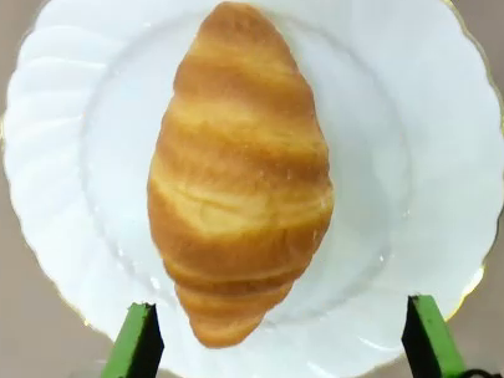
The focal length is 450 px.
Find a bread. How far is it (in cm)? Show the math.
Pixel: (239, 185)
Endpoints: (149, 174), (327, 174)
Size in the image = 327 - 149 = 178 px
Physical size ≈ 6.2 cm
Depth = focal length · physical size / size in the image = 450 · 6.2 / 178 = 15.7 cm
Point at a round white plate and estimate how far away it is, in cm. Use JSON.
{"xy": [411, 113], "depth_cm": 16.0}
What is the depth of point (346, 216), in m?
0.18
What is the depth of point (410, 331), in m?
0.13
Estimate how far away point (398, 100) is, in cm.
15.8
